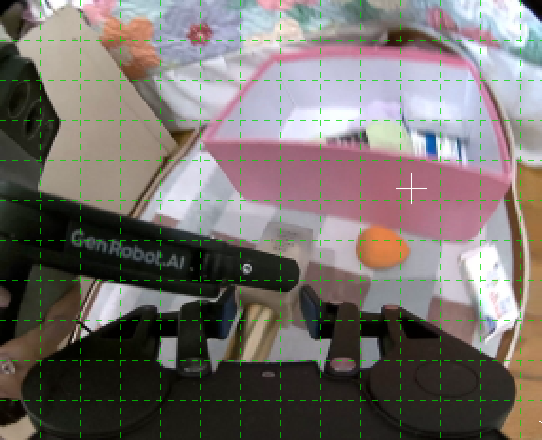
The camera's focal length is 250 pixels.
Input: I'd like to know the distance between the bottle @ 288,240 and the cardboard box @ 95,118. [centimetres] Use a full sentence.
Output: Taking depth into account, the bottle @ 288,240 and the cardboard box @ 95,118 are 37.2 centimetres apart.
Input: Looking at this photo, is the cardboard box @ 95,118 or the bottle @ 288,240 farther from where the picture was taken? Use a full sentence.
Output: Of the cardboard box @ 95,118 and the bottle @ 288,240, the one farther from the camera is the cardboard box.
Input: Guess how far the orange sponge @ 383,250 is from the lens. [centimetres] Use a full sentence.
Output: Measured from the camera, the orange sponge @ 383,250 is 20.2 centimetres away.
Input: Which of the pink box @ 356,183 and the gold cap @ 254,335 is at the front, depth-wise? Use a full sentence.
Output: Between the pink box @ 356,183 and the gold cap @ 254,335, the one closer to the camera is the gold cap.
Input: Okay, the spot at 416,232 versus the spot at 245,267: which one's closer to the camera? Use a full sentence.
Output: Of the spot at 416,232 and the spot at 245,267, the one in front from the camera's view is the spot at 245,267.
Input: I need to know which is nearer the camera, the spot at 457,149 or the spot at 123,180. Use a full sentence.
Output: Of the spot at 457,149 and the spot at 123,180, nearest the camera position is the spot at 457,149.
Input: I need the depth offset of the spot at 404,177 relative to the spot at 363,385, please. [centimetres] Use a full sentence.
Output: The spot at 404,177 is farther from the camera than the spot at 363,385 by 11.6 centimetres.
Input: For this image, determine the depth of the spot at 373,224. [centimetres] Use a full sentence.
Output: The distance from the camera to the spot at 373,224 comes out to 24.5 centimetres.
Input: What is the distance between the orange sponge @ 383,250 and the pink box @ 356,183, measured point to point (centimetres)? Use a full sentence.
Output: The orange sponge @ 383,250 and the pink box @ 356,183 are 6.3 centimetres apart.
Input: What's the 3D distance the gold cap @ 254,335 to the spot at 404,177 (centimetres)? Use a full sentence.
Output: distance from the gold cap @ 254,335 to the spot at 404,177 is roughly 15.0 centimetres
